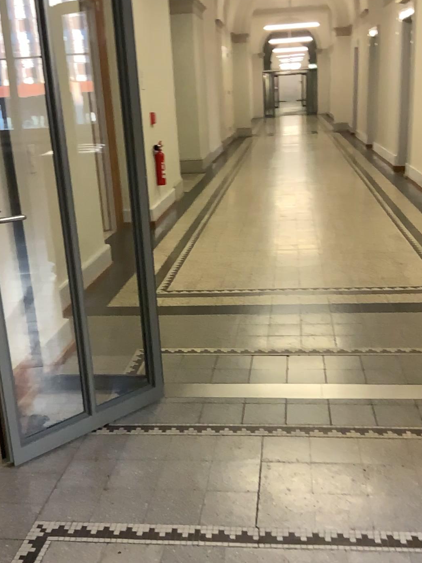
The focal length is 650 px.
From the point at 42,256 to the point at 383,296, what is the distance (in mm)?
2377

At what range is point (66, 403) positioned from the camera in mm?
3114

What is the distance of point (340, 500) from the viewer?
93.1 inches

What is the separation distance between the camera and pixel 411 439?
274cm

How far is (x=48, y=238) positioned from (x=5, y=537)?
5.57 ft

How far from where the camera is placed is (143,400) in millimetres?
3136

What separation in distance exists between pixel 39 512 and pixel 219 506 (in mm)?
662

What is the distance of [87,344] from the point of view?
2.93 metres

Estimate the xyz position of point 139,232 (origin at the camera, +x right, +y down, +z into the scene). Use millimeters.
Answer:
(-323, -224, 2944)

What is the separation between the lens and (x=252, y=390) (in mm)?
3270

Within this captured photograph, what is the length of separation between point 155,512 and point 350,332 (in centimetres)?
199

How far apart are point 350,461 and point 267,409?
0.56 meters

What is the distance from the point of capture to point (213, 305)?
14.8 feet

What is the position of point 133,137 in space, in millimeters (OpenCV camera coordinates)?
(-335, -624, 2810)

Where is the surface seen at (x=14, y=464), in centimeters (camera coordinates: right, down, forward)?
(-81, 76, 270)

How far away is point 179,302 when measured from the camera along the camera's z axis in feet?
15.0

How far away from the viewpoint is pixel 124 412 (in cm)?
305
